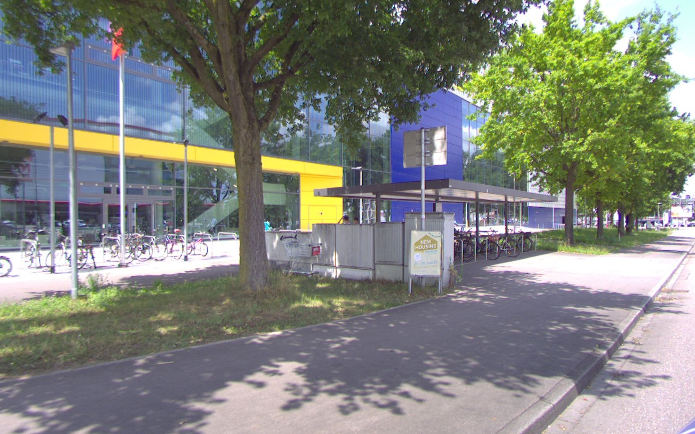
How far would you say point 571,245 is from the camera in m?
26.5

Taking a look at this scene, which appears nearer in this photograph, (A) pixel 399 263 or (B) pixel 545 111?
(A) pixel 399 263

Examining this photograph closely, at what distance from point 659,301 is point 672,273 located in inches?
215

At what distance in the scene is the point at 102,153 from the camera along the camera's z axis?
69.4 ft

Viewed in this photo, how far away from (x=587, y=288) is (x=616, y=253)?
13843mm

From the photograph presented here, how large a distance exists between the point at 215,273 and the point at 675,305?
10.5 m

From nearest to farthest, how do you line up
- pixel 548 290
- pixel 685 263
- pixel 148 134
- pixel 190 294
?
pixel 190 294, pixel 548 290, pixel 685 263, pixel 148 134

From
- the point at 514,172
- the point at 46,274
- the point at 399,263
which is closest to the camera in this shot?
the point at 399,263

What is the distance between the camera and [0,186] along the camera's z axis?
31245 millimetres

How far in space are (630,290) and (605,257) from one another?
1049cm

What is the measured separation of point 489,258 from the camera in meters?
17.3

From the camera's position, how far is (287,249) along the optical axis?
12566 mm

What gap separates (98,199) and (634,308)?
70.1ft

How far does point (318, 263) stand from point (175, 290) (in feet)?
13.3

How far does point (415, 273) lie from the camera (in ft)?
29.5

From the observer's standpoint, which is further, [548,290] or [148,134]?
[148,134]

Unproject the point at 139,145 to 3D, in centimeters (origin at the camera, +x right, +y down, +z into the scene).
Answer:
(-1028, -339, 2156)

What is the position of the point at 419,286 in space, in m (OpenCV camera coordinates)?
(1.47, 1.37, 9.26)

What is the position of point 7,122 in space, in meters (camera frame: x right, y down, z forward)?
(-13.53, -3.62, 17.16)

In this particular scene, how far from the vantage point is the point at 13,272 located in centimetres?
1185

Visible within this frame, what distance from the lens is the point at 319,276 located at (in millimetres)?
11649

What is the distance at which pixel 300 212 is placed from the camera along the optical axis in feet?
107

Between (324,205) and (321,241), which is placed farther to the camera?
(324,205)
